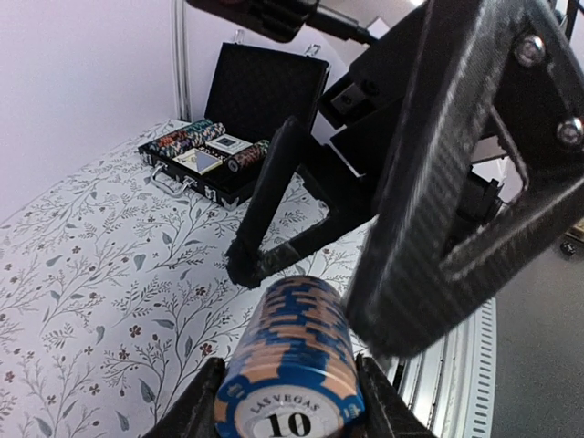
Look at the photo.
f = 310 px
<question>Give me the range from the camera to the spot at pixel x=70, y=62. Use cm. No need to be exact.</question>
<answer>49</answer>
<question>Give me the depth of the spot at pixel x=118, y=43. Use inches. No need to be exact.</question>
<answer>23</answer>
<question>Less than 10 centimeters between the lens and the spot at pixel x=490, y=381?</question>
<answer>Nope</answer>
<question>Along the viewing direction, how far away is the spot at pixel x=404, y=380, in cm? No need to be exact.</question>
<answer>32</answer>
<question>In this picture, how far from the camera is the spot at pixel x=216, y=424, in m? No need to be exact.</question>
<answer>0.07</answer>
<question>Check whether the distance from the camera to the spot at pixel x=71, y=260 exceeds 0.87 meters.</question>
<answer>Nope</answer>
